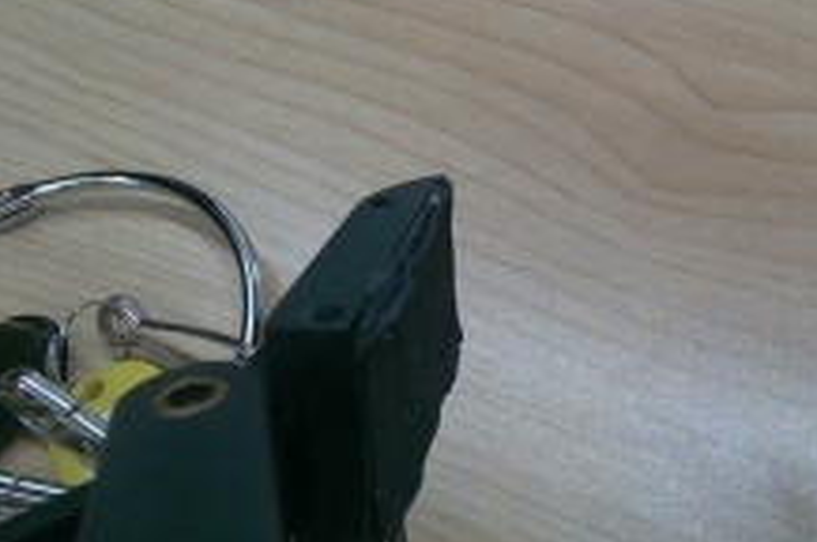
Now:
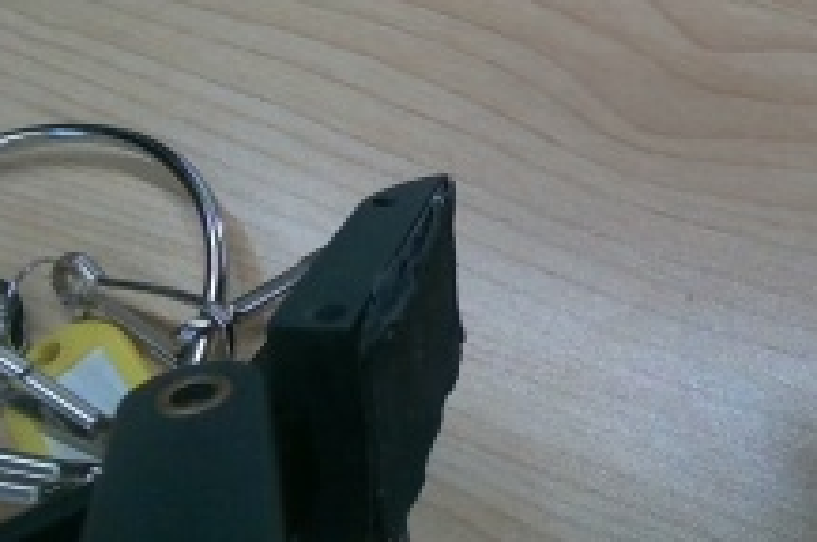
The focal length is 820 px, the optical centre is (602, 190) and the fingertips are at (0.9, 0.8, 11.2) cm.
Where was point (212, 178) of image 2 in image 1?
[248, 225]
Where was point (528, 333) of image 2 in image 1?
[546, 379]
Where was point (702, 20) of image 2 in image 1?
[713, 81]
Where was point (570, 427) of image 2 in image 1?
[585, 471]
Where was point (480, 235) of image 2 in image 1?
[500, 284]
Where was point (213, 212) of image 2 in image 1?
[250, 258]
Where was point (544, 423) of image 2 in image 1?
[559, 466]
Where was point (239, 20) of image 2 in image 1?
[274, 74]
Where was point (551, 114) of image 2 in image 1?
[570, 170]
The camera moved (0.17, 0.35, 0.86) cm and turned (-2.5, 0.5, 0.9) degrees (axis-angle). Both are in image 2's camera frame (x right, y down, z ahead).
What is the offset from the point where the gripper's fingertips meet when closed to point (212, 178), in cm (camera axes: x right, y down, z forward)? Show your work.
Match in image 1: (248, 225)
Lens distortion: small
Corrected for the turn = (248, 225) rotated by (2.5, -0.5, -0.9) degrees = (240, 195)
Parallax in x = 240 − 212 = 28 px
Pixels from centre = 240 − 602 = -362 px
Depth = (focal length × move right − pixels from centre × move ahead) ÷ parallax = (820 × 0.17 − (-362) × 0.86) ÷ 28 = (139.4 − (-311.32)) ÷ 28 = 450.72 ÷ 28 = 16.1 cm
Right of the camera = (x − centre x) × depth ÷ focal length = (212 − 602) × 16.1 ÷ 820 = -7.7 cm
Down from the camera = (y − centre y) × depth ÷ focal length = (178 − 190) × 16.1 ÷ 820 = -0.2 cm
Offset = (right, down, depth) − fingertips = (-7.7, -0.2, 16.1) − (0.9, 0.8, 11.2) = (-8.6, -1.0, 4.9) cm
Would the fingertips close on that exact spot? no
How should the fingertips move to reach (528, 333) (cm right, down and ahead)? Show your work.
Match in image 1: (546, 379)
Lens distortion: small
Corrected for the turn = (546, 379) rotated by (2.5, -0.5, -0.9) degrees = (542, 343)
Parallax in x = 542 − 528 = 14 px
Pixels from centre = 542 − 602 = -60 px
Depth = (focal length × move right − pixels from centre × move ahead) ÷ parallax = (820 × 0.17 − (-60) × 0.86) ÷ 14 = (139.4 − (-51.6)) ÷ 14 = 191 ÷ 14 = 13.6 cm
Right of the camera = (x − centre x) × depth ÷ focal length = (528 − 602) × 13.6 ÷ 820 = -1.2 cm
Down from the camera = (y − centre y) × depth ÷ focal length = (333 − 190) × 13.6 ÷ 820 = 2.4 cm
Offset = (right, down, depth) − fingertips = (-1.2, 2.4, 13.6) − (0.9, 0.8, 11.2) = (-2.1, 1.6, 2.4) cm
Would the fingertips close on that exact spot? no
